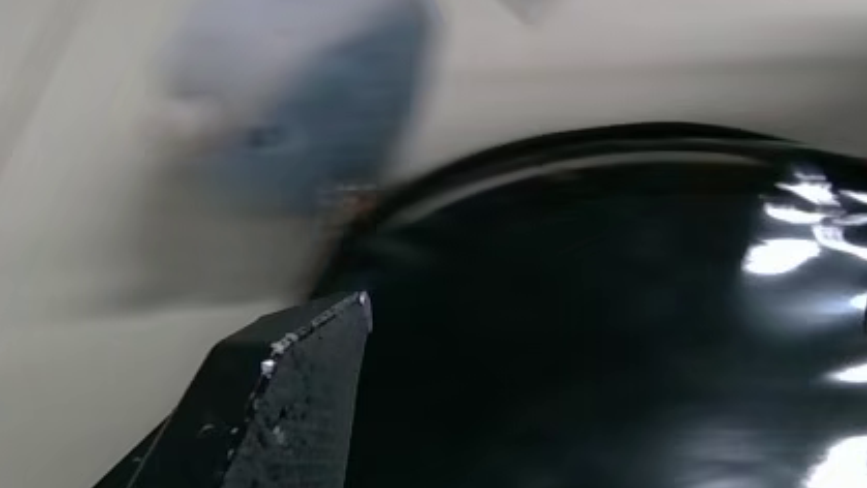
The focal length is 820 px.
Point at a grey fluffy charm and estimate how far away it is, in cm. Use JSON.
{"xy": [305, 69], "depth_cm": 19.4}
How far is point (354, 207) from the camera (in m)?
0.210
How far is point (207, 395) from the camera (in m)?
0.070
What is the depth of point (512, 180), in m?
0.220
